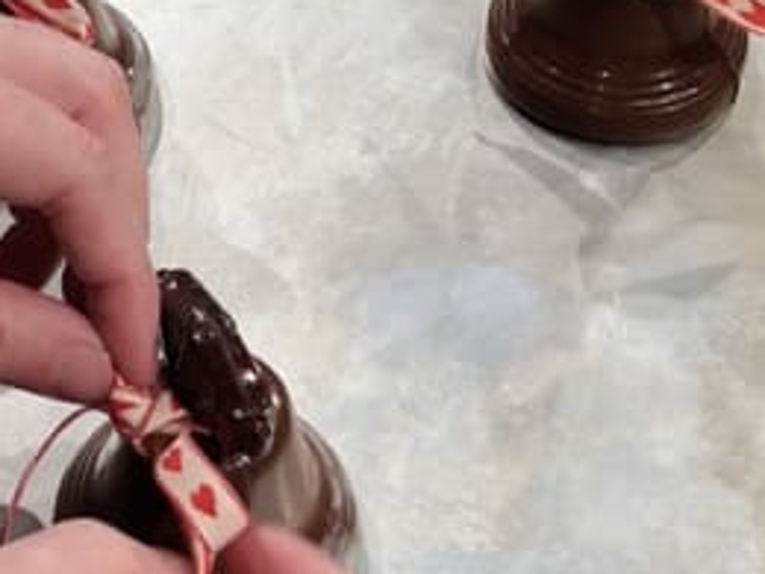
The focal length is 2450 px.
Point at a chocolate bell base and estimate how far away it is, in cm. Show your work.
Location: (263, 487)
Endpoints: (60, 484), (354, 504)
Apparent size = sqrt((354 - 60)^2 + (504 - 484)^2) = 295 px
True size ≈ 7.3 cm
Depth = focal length * true size / apparent size = 2450 * 7.3 / 295 = 60.6 cm
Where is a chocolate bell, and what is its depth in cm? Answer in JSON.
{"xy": [613, 19], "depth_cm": 68.9}
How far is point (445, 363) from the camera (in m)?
0.67
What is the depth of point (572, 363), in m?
0.67
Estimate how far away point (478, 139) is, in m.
0.72
